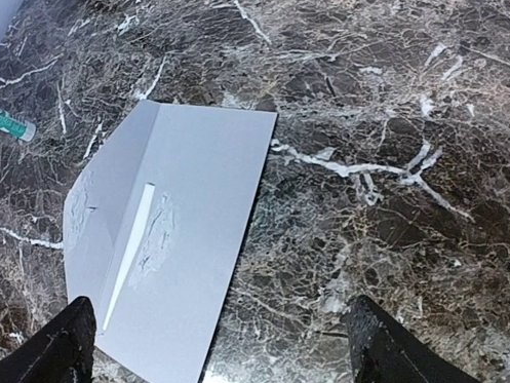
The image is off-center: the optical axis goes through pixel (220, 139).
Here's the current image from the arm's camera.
Report the 3D vector pointing from the gripper's fingertips to the grey envelope. Axes: x right, y down, z forward. Units: mm. [-48, 1, 174]
Relative to the point where the closed fingertips meet, find the position of the green label along the camera axes x right, y down, z forward. Give the answer in mm. [-255, -74, 259]
